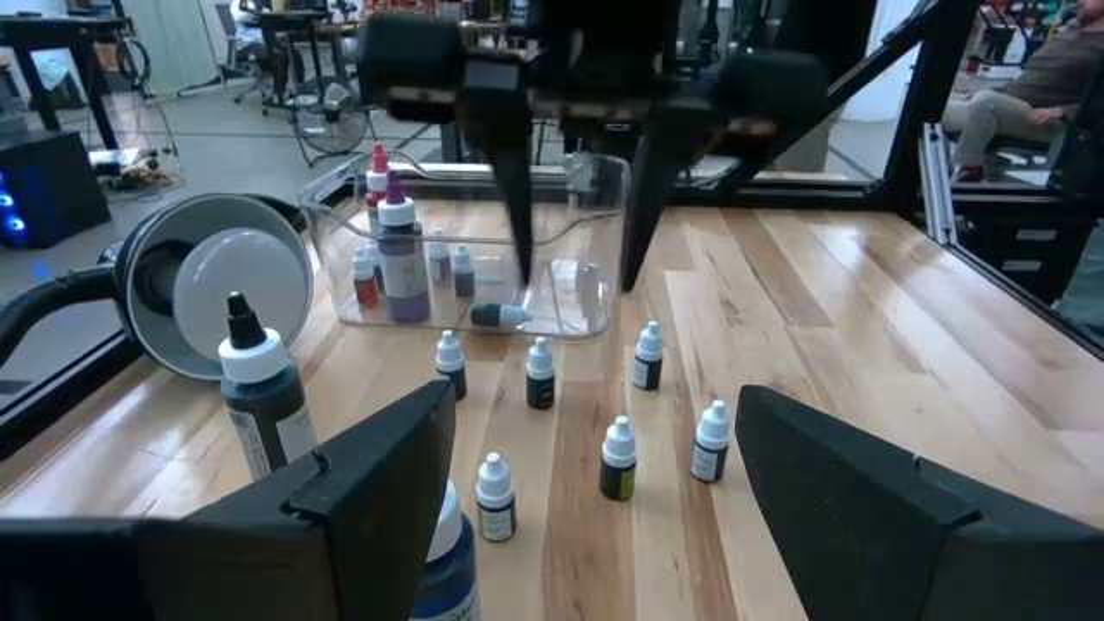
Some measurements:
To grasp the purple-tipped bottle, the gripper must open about 3 cm.
